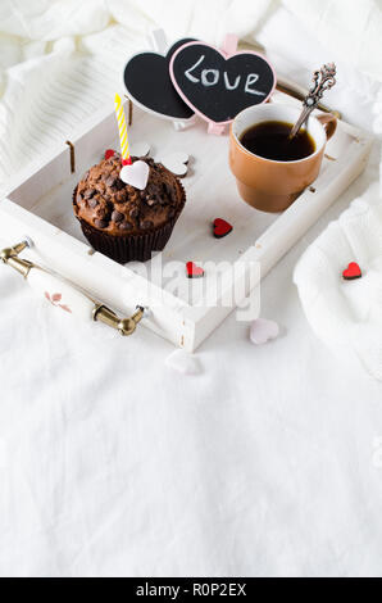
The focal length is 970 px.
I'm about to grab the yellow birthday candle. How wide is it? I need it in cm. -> 0.5
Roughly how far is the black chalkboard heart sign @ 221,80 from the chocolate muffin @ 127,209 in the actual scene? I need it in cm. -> 16.3
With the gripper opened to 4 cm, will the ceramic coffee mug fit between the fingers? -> No.
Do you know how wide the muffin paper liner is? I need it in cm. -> 6.5
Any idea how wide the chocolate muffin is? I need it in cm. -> 7.3
